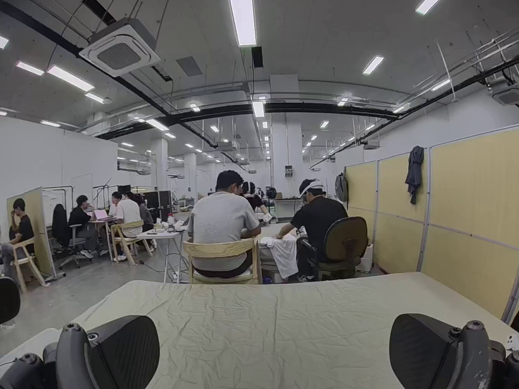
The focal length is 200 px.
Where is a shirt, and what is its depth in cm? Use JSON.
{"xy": [318, 215], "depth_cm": 173.0}
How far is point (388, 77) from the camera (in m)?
5.562
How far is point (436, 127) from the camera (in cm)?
498.1
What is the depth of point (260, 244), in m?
2.149
